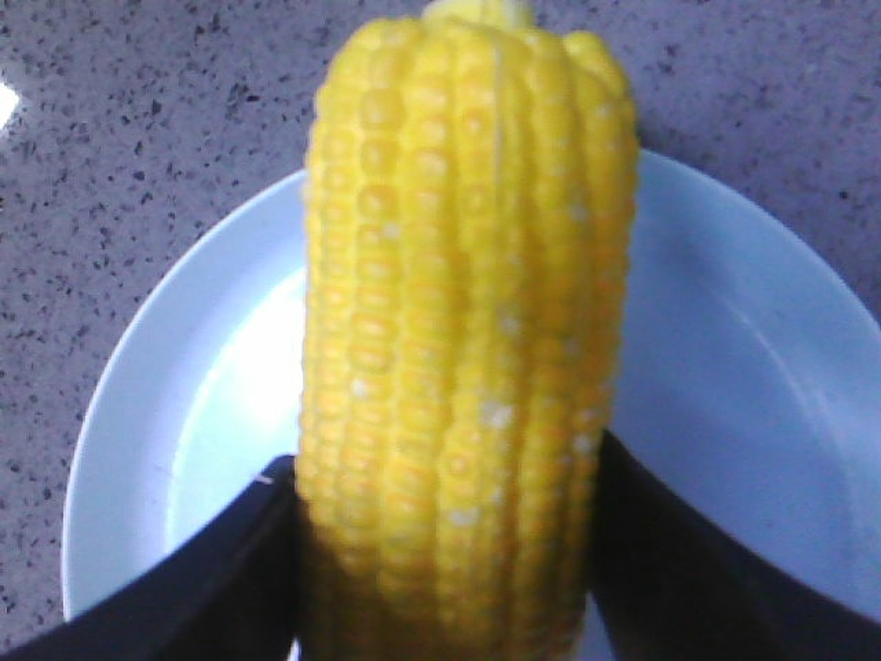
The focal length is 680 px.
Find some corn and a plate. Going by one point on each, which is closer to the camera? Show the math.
Corn: pixel (472, 157), depth ≈ 9.1 cm
Plate: pixel (748, 402), depth ≈ 15.3 cm
Compare the depths: 9.1 < 15.3
Answer: corn
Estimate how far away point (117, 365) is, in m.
0.15
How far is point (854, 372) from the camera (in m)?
0.14
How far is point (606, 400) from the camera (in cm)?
10.7
